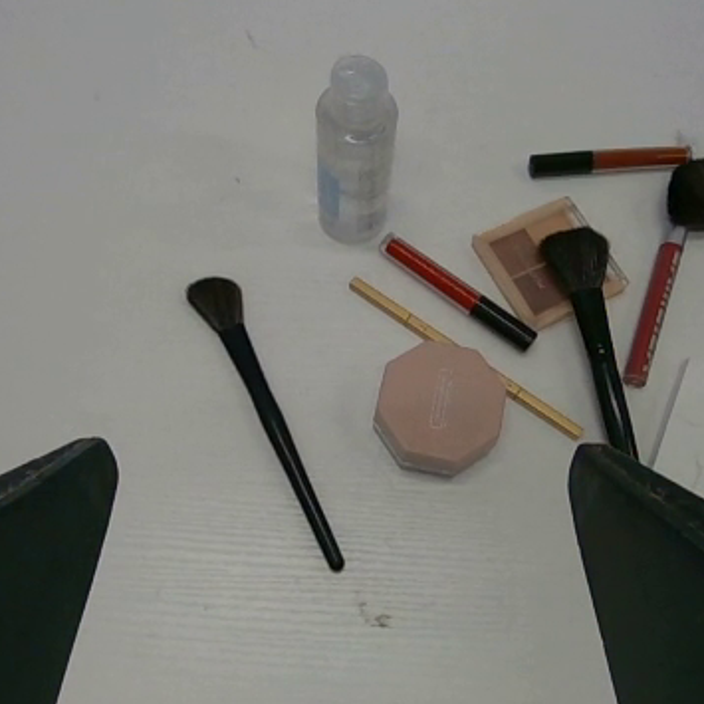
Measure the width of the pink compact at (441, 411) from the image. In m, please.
0.064 m.
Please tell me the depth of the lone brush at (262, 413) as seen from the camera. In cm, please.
40.2 cm.
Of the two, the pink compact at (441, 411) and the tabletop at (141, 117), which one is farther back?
The tabletop.
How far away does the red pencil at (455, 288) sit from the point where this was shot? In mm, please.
433 mm.
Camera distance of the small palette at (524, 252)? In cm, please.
44.8 cm.
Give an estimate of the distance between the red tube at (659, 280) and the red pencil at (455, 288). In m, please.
0.118 m.
